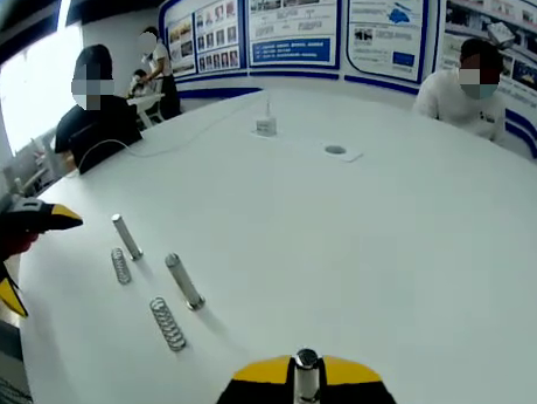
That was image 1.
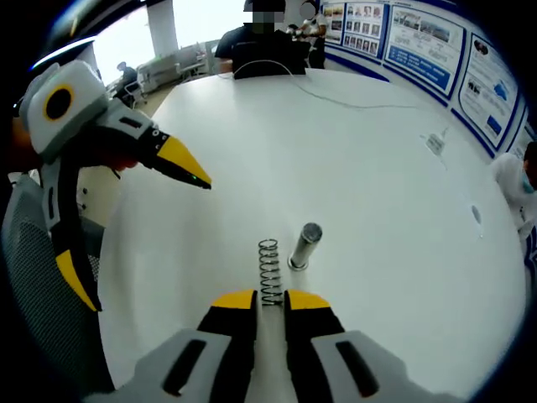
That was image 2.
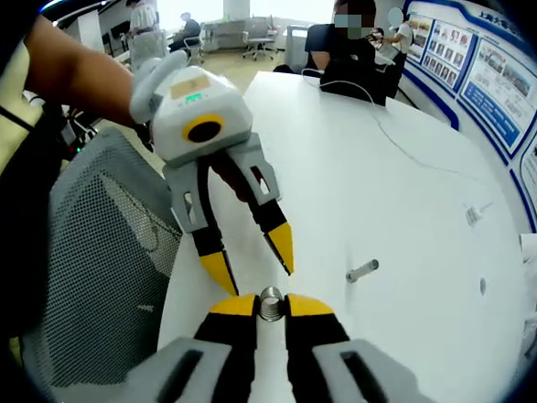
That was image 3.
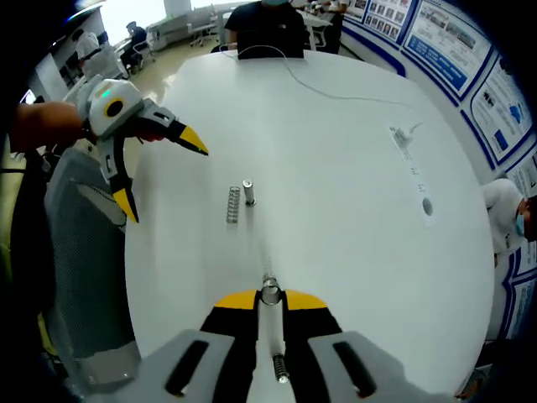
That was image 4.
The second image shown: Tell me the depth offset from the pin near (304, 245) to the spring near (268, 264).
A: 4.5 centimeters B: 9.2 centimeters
A
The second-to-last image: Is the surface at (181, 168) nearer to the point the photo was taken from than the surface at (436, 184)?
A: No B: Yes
B
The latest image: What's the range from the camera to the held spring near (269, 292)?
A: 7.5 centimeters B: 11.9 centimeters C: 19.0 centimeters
B
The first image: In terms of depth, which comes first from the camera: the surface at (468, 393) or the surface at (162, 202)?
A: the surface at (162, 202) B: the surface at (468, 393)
B
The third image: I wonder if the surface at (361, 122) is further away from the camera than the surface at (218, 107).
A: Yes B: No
A
